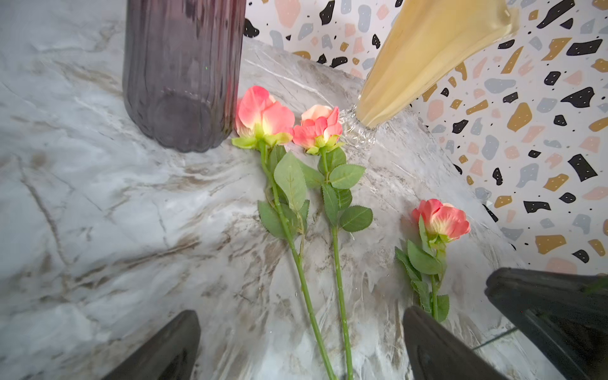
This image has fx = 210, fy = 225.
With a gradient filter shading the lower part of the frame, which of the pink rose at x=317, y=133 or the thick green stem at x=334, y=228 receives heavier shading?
the thick green stem
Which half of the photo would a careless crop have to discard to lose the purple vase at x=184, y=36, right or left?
left
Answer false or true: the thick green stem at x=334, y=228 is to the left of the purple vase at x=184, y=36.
false
